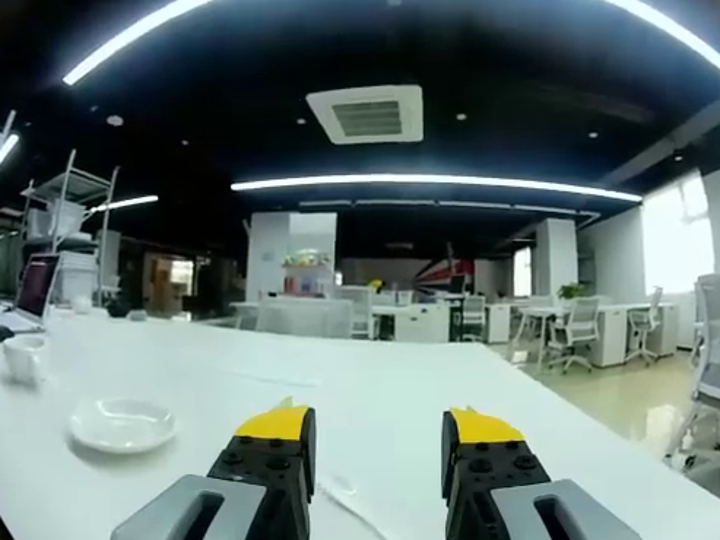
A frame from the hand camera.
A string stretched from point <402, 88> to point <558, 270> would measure four hundred sixty-four centimetres.
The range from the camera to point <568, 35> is one hundred thirty centimetres.
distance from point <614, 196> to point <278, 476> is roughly five hundred fifty-eight centimetres
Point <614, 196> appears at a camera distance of three hundred sixty-three centimetres.
